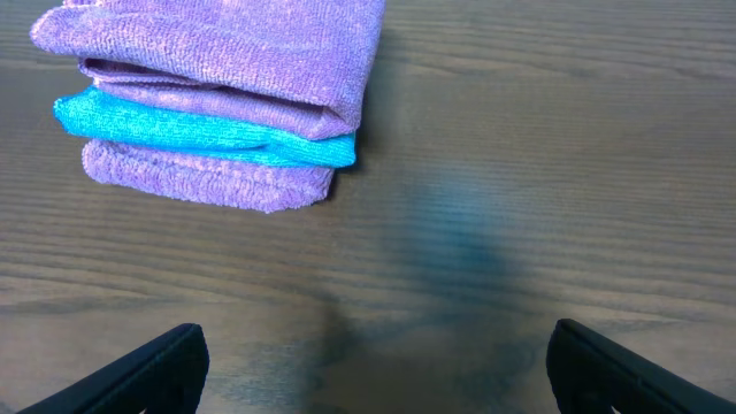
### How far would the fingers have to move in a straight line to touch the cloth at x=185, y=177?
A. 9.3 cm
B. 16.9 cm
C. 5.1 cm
B

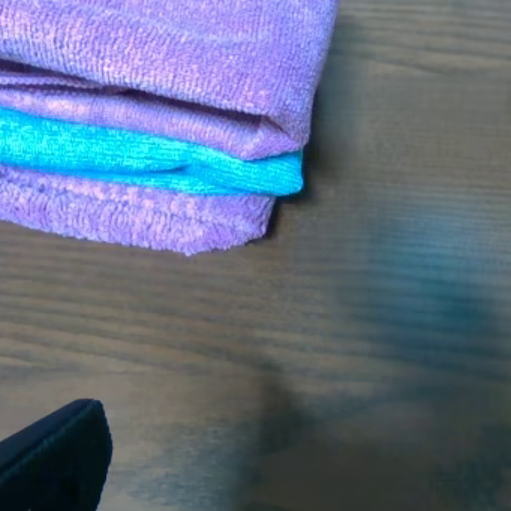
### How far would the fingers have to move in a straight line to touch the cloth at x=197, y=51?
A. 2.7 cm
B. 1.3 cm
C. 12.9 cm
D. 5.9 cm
C

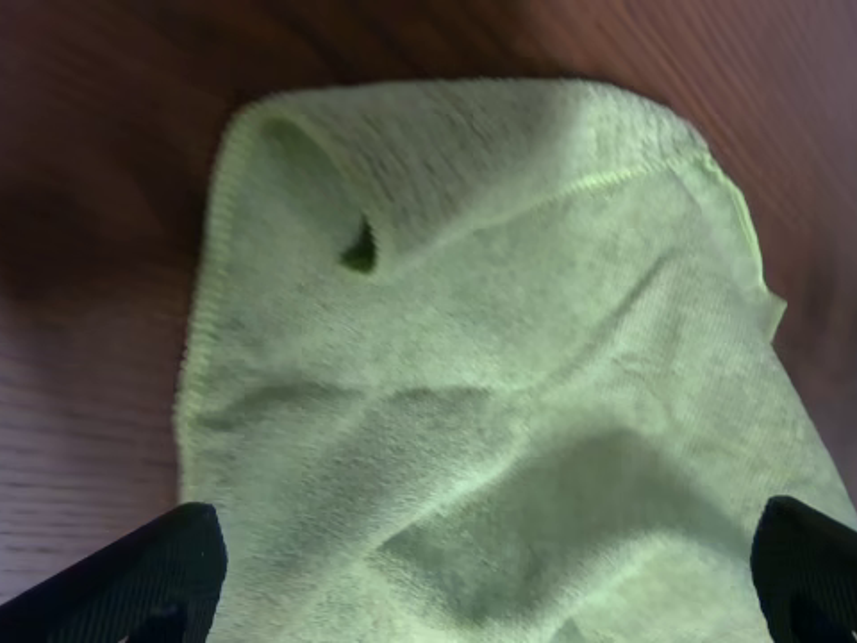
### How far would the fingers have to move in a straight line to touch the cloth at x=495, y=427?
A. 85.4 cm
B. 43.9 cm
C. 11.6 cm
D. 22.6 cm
C

